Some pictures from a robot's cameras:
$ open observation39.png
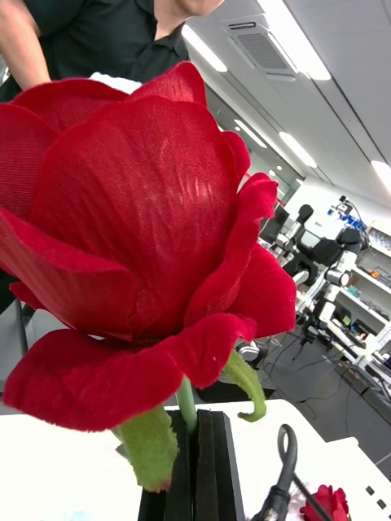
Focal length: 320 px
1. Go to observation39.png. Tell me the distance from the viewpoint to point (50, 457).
0.39 metres
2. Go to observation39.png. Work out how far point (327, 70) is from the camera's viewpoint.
3.57 metres
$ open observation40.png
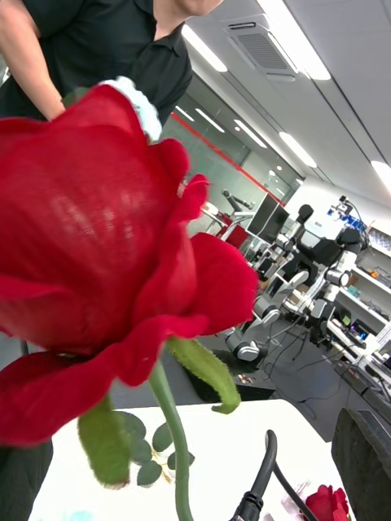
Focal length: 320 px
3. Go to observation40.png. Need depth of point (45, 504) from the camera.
0.34 metres
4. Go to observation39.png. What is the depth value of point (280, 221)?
3.47 metres
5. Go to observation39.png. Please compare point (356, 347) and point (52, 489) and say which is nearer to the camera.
point (52, 489)
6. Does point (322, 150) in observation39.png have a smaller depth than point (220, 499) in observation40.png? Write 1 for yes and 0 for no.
0
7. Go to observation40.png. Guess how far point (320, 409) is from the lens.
3.02 metres
